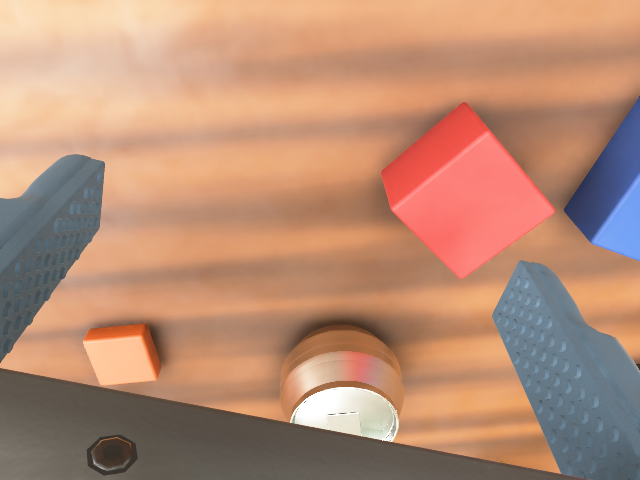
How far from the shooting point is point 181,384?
0.28 m

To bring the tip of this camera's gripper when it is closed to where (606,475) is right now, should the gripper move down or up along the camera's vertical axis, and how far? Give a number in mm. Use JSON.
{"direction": "down", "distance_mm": 41}

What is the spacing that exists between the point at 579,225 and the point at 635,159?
0.03 metres

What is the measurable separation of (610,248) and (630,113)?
0.169 feet

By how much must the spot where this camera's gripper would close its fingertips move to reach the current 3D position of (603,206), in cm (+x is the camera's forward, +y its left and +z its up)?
(6.0, -10.8, 1.4)

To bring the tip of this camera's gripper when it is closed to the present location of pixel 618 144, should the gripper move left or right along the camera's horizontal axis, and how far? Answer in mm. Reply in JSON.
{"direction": "right", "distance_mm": 115}

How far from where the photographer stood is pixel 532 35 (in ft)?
0.66

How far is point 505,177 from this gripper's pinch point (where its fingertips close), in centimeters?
7.9

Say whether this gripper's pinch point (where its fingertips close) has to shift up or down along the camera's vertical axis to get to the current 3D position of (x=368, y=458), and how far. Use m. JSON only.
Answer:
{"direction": "down", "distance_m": 0.024}

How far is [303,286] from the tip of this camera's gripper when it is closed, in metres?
0.10

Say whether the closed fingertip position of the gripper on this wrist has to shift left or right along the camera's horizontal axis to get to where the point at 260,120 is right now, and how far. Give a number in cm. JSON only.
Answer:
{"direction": "left", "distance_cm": 2.1}

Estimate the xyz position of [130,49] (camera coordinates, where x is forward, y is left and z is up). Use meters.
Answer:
(0.201, 0.067, 0.068)

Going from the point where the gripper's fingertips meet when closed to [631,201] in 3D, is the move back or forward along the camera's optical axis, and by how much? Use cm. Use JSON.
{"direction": "forward", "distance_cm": 5.1}

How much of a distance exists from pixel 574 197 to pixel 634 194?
0.03 metres

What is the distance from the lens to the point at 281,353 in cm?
27.3

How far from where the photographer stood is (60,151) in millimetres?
220

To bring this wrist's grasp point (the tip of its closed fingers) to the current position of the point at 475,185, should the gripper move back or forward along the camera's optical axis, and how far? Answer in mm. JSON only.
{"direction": "forward", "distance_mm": 40}

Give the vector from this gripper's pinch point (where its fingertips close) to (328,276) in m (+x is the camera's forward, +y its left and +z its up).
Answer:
(0.099, -0.006, -0.015)

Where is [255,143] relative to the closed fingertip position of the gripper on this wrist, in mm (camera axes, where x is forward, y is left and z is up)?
(67, 23, 38)

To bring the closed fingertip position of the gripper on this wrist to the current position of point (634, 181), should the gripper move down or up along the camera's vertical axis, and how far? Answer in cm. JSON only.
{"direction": "up", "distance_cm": 2.2}
